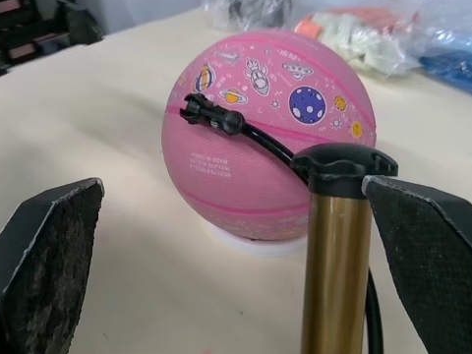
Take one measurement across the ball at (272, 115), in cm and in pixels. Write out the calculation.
Physical span ≈ 15.9 cm
Endpoints: (198, 212), (325, 47)
Apparent span = √((325 − 198)² + (212 − 47)²) = 208 px
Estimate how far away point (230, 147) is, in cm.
26.1
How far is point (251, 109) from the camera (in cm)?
25.5
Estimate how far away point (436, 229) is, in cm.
7.3
